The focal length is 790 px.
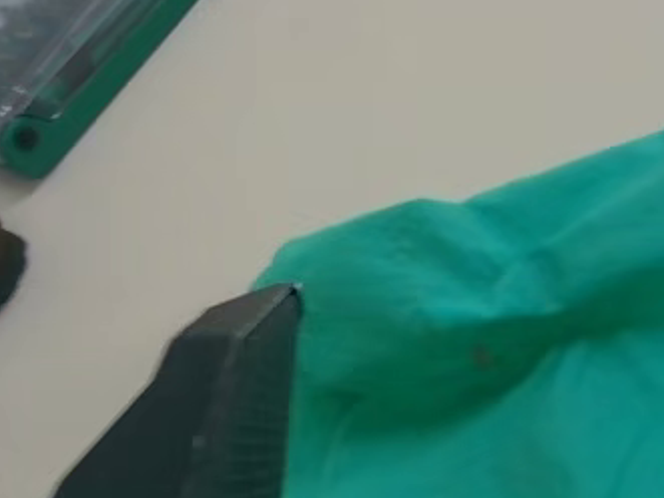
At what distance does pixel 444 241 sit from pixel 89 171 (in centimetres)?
25.0

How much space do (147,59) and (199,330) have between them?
1.191ft

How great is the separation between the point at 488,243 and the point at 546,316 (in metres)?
0.022

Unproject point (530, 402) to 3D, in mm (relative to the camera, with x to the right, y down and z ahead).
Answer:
(48, 37, 187)

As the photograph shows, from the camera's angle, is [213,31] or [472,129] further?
[213,31]

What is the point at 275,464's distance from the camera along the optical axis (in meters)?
0.088

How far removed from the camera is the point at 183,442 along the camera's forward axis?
0.217 feet

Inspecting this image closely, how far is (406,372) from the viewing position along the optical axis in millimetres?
191

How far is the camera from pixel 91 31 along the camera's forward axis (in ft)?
1.289

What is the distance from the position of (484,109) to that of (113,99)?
214 millimetres

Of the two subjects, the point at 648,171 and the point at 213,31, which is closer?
the point at 648,171

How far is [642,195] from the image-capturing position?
6.68 inches

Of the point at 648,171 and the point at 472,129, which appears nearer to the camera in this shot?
the point at 648,171

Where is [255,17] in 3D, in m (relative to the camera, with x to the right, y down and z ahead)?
(-0.038, -0.116, 0.399)

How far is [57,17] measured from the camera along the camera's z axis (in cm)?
41.7

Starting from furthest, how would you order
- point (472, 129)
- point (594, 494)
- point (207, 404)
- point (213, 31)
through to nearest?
point (213, 31) > point (472, 129) > point (594, 494) > point (207, 404)

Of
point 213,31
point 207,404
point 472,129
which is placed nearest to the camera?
point 207,404

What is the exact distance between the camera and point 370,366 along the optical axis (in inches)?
7.56

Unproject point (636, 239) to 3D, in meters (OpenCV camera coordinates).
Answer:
(0.067, -0.002, 0.169)

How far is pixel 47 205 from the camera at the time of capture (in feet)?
1.260

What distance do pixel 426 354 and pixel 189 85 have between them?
24.6 centimetres

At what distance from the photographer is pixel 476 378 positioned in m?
0.190
